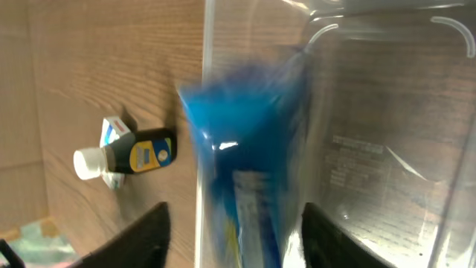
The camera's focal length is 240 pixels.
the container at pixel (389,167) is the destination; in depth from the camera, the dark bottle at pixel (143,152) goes closer
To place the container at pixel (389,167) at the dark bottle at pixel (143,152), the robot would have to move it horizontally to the left in the image.
